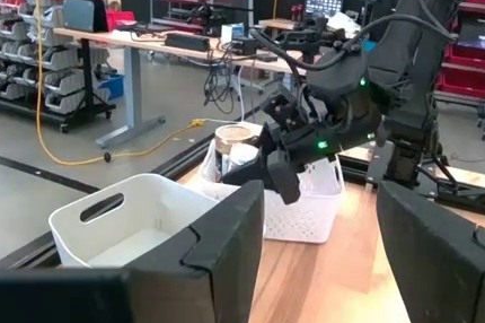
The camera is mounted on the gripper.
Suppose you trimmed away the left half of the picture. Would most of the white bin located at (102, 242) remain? no
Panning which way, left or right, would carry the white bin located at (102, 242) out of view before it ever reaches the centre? right
